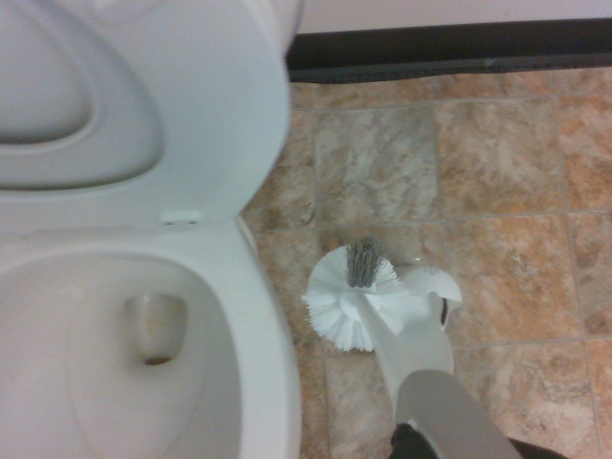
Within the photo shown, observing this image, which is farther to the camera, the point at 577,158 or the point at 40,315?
the point at 577,158

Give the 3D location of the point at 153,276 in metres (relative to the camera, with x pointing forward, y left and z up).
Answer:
(0.670, 0.178, -0.062)

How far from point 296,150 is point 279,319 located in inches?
17.42

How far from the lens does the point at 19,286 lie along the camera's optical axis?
1.888ft

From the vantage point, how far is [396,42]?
0.893 meters

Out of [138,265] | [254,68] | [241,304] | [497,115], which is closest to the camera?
[254,68]

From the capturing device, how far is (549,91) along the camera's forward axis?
0.945 m

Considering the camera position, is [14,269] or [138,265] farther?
[138,265]

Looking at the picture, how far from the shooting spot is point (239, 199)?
1.515 feet

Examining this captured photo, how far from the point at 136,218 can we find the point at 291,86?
0.513 m

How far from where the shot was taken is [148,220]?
0.492 m

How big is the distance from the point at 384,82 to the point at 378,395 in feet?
1.601

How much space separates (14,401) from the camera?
0.614 m

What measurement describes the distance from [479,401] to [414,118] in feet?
1.446

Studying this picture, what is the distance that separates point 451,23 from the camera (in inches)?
34.16

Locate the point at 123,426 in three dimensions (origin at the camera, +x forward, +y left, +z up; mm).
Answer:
(674, 212, -234)

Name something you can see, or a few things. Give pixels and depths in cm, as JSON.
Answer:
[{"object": "white toilet", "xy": [269, 371], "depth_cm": 50.8}, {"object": "small white brush holder", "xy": [432, 292], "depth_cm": 70.1}]

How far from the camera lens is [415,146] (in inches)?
36.30
